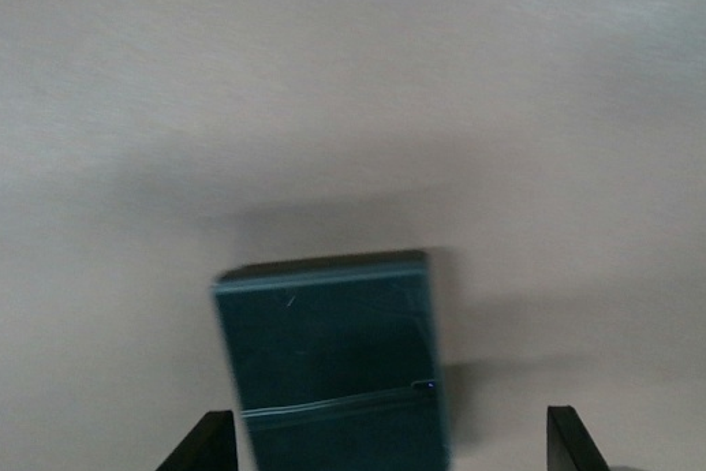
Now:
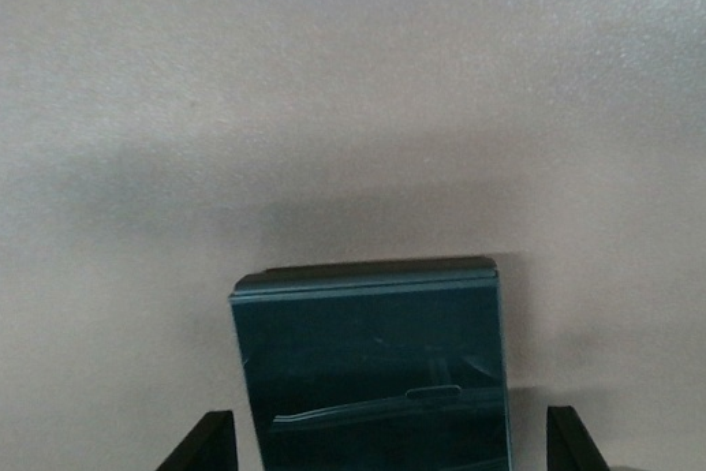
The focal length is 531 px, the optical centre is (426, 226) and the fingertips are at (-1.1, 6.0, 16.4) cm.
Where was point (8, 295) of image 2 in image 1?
[29, 293]
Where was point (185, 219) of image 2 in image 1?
[173, 225]
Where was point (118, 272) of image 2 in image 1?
[118, 271]
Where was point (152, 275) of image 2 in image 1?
[146, 273]
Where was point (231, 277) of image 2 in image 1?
[212, 273]
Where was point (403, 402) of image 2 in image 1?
[358, 373]
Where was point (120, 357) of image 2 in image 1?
[121, 342]
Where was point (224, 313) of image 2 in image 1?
[207, 303]
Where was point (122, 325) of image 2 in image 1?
[122, 316]
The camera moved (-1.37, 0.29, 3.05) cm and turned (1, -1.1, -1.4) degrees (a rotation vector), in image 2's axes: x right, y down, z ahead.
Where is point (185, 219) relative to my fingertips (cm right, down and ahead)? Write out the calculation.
Match in image 1: (173, 225)
Lens distortion: small
With the camera's turn undone = (173, 225) rotated by (-1, 1.1, 1.4) degrees = (185, 228)
Disparity in y = 228 - 219 = 9 px, too small to triangulate
Estimated depth ≈ 14.6 cm
Right of the camera = (x - centre x) · depth / focal length = (185 - 426) · 14.6 / 531 = -6.6 cm
Down from the camera = (y - centre y) · depth / focal length = (219 - 226) · 14.6 / 531 = -0.2 cm
Offset = (right, down, depth) - fingertips = (-6.6, -0.2, 14.6) - (-1.1, 6.0, 16.4) = (-5.5, -6.2, -1.8) cm
Between the fingers? no
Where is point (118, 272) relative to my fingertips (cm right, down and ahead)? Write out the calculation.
Match in image 1: (118, 271)
Lens distortion: small
With the camera's turn undone = (118, 271) rotated by (-1, 1.1, 1.4) degrees = (130, 272)
Disparity in x = 130 - 118 = 12 px
Pixels from centre = 130 - 426 = -296 px
Depth = (focal length · move right - pixels from centre · move ahead) / disparity = (531 · (-1.37) - (-296) · 3.05) / 12 = (-727.47 - (-902.8)) / 12 = 175.33 / 12 = 14.6 cm
Right of the camera = (x - centre x) · depth / focal length = (118 - 426) · 14.6 / 531 = -8.5 cm
Down from the camera = (y - centre y) · depth / focal length = (272 - 226) · 14.6 / 531 = 1.3 cm
Offset = (right, down, depth) - fingertips = (-8.5, 1.3, 14.6) - (-1.1, 6.0, 16.4) = (-7.4, -4.7, -1.8) cm
Between the fingers? no
